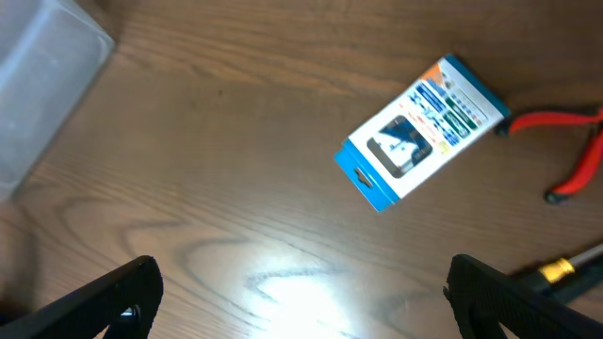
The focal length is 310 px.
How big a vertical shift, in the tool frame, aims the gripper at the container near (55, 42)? Up by 0.058 m.
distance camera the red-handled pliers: 0.259 m.
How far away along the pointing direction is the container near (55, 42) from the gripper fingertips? 0.301 m.
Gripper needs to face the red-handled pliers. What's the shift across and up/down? Right by 0.244 m, then up by 0.004 m.
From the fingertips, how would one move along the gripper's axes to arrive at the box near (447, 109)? Right by 0.134 m, then up by 0.004 m, then forward by 0.204 m.
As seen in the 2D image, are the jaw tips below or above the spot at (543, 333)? Above.
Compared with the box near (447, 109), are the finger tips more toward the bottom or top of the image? Bottom.
